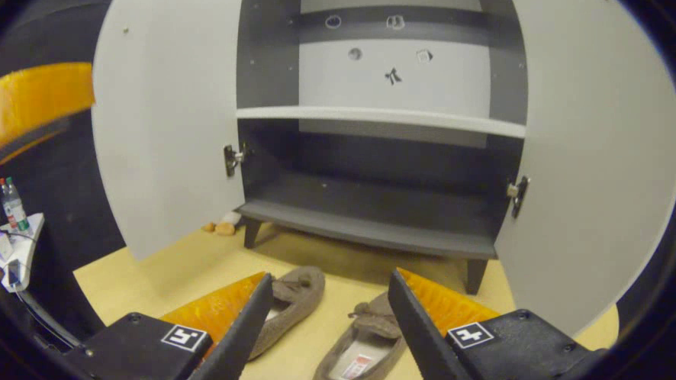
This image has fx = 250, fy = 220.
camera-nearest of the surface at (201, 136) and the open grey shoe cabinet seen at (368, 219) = surface at (201, 136)
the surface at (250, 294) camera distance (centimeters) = 12
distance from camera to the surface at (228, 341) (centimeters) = 7
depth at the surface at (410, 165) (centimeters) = 57
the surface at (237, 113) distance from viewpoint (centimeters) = 39
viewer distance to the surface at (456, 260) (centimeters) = 45
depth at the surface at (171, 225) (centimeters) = 30
